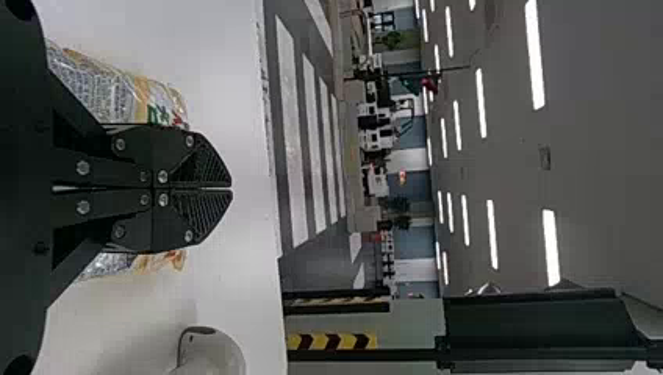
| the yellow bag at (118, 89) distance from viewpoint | 23cm |
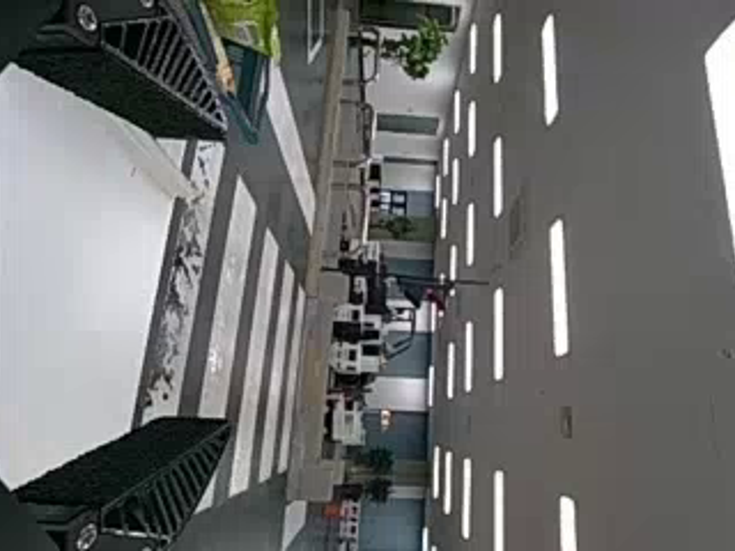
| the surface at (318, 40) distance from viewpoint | 640cm |
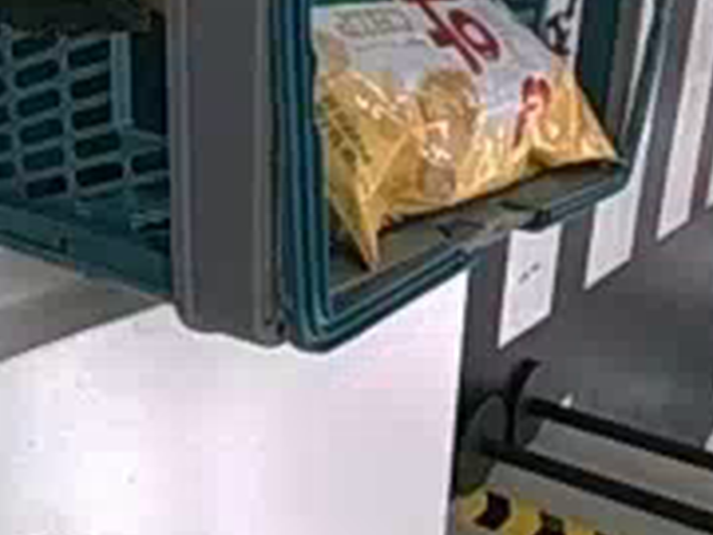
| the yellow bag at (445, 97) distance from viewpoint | 32cm |
